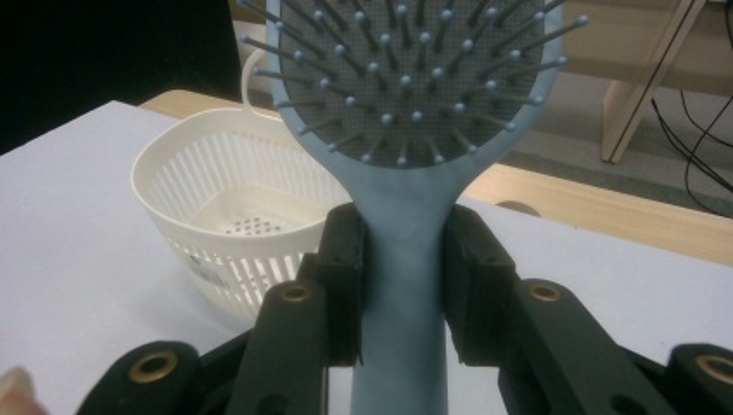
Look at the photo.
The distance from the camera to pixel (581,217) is 37.5 centimetres.
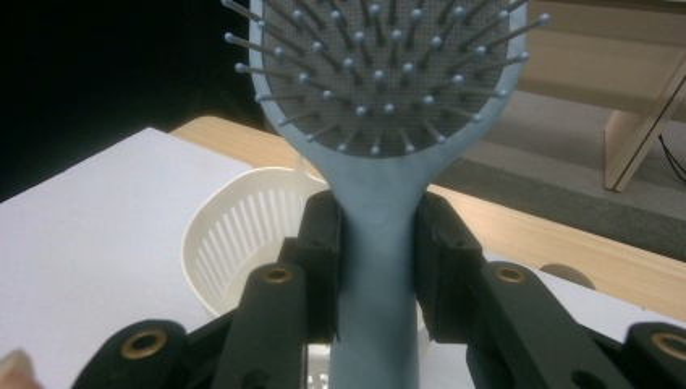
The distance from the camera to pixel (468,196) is 42.1 centimetres.
